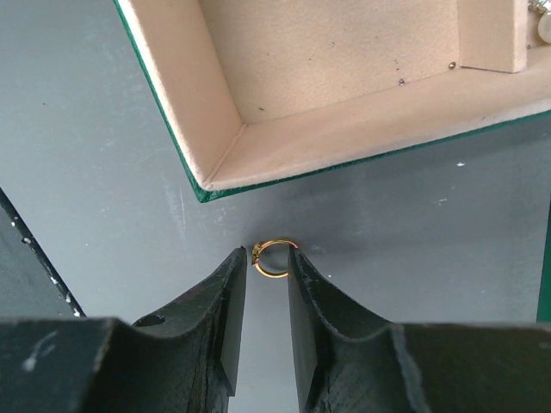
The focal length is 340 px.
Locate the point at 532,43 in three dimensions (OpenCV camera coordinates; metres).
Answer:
(0.081, -0.052, 0.105)

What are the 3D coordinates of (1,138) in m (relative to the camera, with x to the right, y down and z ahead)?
(-0.113, -0.029, 0.138)

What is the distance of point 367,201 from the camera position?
141 mm

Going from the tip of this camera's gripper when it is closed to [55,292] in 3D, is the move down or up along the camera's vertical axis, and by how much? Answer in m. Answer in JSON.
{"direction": "down", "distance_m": 0.022}

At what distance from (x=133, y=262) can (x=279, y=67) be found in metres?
0.112

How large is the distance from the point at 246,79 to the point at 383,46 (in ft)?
0.155

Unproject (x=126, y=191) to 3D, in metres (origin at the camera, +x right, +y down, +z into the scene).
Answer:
(-0.064, -0.008, 0.145)

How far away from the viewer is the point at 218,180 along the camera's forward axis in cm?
7.4

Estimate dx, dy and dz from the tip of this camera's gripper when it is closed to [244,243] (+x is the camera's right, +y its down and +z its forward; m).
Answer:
(-0.010, -0.005, 0.004)

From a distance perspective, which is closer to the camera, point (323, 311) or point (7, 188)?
point (323, 311)

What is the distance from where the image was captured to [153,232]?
0.154 metres

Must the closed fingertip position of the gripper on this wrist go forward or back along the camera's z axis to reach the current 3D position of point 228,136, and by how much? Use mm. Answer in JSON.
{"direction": "back", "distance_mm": 49}

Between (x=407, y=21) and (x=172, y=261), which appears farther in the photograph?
(x=172, y=261)

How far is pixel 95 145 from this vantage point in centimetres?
13.7

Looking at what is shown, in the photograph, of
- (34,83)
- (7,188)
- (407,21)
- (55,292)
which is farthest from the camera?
(55,292)

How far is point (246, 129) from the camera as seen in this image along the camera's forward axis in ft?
0.395

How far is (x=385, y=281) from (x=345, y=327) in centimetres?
9.8

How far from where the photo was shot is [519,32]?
8.2 centimetres

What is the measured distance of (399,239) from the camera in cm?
14.8

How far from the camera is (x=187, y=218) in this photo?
15.0 centimetres

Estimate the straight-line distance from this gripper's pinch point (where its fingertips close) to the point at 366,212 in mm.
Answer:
47

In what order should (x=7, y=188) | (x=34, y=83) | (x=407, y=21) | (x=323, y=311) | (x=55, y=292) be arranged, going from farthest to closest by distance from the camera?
1. (x=55, y=292)
2. (x=7, y=188)
3. (x=34, y=83)
4. (x=407, y=21)
5. (x=323, y=311)

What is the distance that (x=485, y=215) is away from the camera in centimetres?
14.1

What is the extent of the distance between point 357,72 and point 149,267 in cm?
12.6

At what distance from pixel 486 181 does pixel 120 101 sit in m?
0.148

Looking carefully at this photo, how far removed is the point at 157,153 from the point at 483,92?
0.114 m
